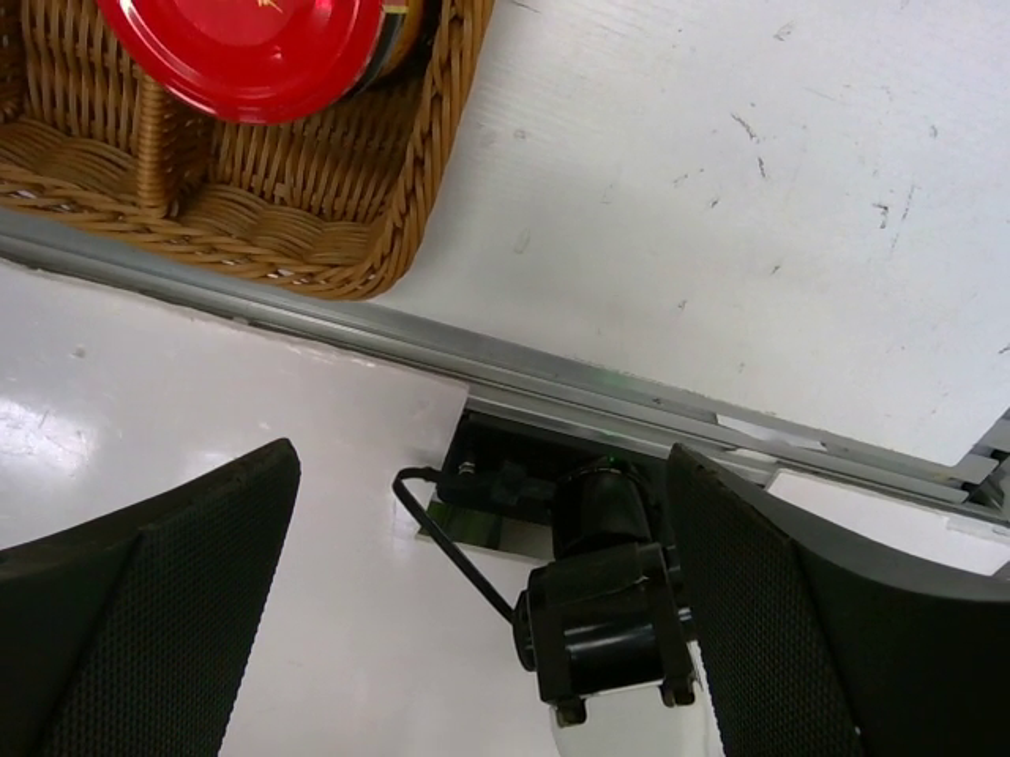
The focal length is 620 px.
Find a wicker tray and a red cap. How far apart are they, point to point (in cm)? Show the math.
Wicker tray: at (310, 205), depth ≈ 29.4 cm
Red cap: at (258, 62), depth ≈ 13.8 cm
Gap in the image plane ≈ 4.0 cm
Depth gap = 29.4 − 13.8 = 15.6 cm
Distance = √(gap in the image plane² + depth gap²) = √(4.0² + 15.6²) = 16.1 cm
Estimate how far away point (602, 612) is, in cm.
27.3
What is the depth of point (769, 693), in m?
0.09
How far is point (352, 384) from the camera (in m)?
0.36
